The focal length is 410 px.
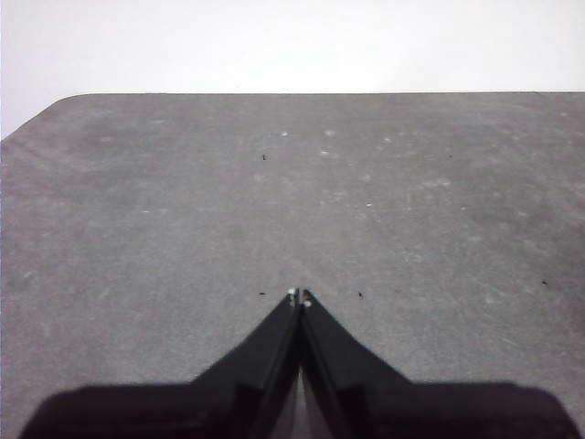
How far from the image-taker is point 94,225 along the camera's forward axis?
383 mm

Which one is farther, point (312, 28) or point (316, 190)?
point (312, 28)

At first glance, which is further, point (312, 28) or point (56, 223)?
point (312, 28)

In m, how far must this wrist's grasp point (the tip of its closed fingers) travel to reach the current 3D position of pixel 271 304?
0.173

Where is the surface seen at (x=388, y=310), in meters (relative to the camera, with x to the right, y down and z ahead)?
(0.064, 0.065, 0.298)

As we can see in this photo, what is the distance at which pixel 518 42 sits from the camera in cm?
74.2

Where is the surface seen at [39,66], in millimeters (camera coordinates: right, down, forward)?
(-435, -258, 697)

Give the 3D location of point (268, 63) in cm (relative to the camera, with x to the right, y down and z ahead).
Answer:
(-5.4, -27.5, 72.9)

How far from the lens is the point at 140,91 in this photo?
2.409 ft

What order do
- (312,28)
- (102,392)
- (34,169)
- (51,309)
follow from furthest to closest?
1. (312,28)
2. (34,169)
3. (51,309)
4. (102,392)

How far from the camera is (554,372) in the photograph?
0.255m

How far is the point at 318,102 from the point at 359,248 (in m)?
0.420

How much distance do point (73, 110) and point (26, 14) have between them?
17.4 cm

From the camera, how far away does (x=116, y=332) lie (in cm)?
27.7

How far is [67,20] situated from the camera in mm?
668

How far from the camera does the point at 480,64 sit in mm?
759

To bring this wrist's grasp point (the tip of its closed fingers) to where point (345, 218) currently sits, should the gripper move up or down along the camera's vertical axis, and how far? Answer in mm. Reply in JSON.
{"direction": "up", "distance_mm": 29}

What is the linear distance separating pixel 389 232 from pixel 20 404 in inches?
11.69

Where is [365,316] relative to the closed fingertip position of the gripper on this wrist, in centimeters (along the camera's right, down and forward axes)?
(4.7, 4.1, 16.0)

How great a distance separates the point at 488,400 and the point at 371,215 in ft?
1.168

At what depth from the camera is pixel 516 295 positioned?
313mm

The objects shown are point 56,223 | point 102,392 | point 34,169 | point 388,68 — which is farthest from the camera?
point 388,68

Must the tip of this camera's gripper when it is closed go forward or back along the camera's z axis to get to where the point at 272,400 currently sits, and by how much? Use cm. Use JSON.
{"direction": "back", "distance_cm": 4.8}

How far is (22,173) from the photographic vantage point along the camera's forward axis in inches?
18.42

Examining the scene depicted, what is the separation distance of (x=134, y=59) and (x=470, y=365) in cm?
69.2

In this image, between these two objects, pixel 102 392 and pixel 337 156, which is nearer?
pixel 102 392

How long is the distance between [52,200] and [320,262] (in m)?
0.281
